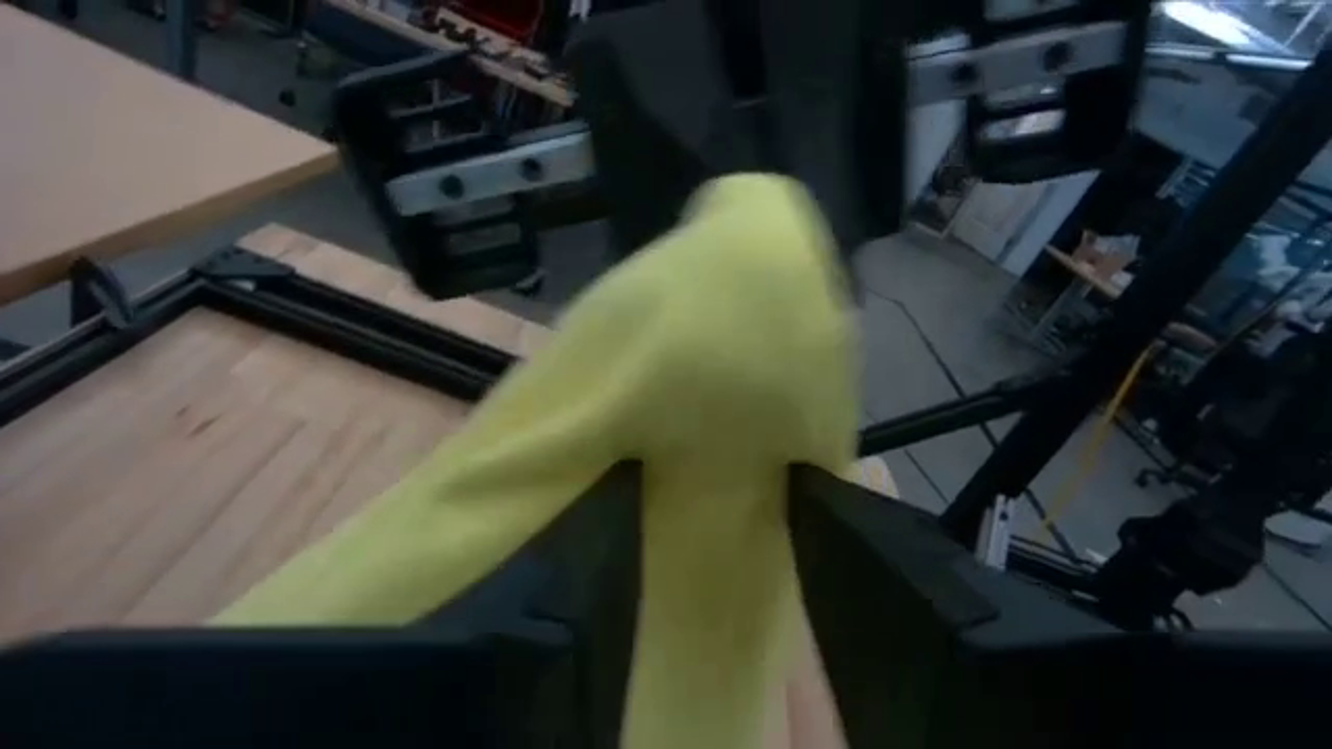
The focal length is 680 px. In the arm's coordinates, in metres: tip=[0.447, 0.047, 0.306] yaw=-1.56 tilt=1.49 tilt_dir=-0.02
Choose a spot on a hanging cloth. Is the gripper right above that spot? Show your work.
Hanging cloth: pixel (716, 417)
Going straight down, the gripper lands at: (732, 497)
Gap right in the image ≈ -0.009 m
Gap up in the image ≈ -0.002 m
Image right, in the arm's axes = (cos(yaw), sin(yaw)) = (cos(-1.56), sin(-1.56)) = (0.011, -1.000)
Image up, in the arm's axes = (-sin(yaw), cos(yaw)) = (1.000, 0.011)
Move = gap right · image right + gap up · image up = -0.009 · (0.011, -1.000) + (-0.002) · (1.000, 0.011) = (-0.002, 0.009) m
New position = tip + move = (0.447, 0.047) + (-0.002, 0.009) = (0.445, 0.056) m
Distance to move = √((-0.002)² + 0.009²) = 0.009 m
Lined up (within 0.02 m)? 0.009 < 0.02, so yes
